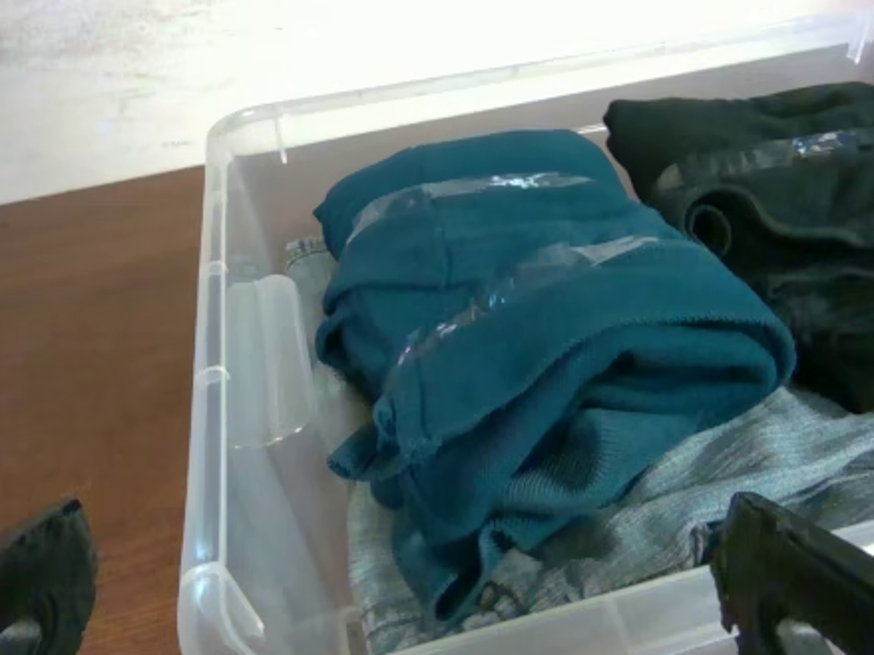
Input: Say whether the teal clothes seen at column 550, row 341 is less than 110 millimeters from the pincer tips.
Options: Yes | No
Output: Yes
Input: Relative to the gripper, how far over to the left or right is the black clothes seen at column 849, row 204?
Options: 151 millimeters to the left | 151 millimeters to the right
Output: 151 millimeters to the right
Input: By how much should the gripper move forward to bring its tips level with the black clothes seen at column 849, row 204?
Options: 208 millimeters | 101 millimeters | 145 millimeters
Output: 145 millimeters
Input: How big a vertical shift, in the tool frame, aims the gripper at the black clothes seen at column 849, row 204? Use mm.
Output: 6 millimeters up
